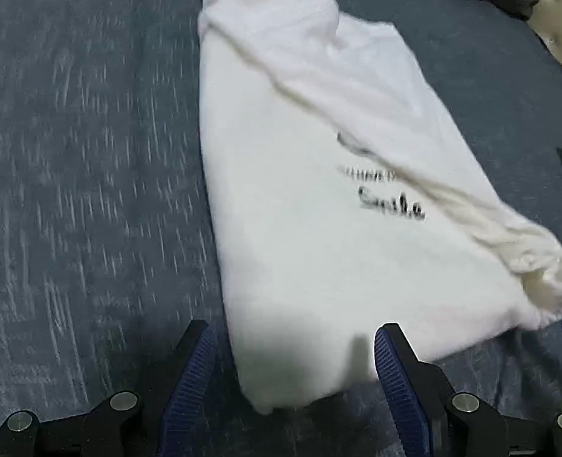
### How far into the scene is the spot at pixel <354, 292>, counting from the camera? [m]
0.164m

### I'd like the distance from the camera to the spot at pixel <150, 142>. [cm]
18.7cm

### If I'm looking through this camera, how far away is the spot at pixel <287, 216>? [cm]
17.3cm

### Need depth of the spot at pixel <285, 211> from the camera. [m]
0.174m

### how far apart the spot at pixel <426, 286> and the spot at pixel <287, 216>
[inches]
3.1in

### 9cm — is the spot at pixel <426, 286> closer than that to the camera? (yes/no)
No

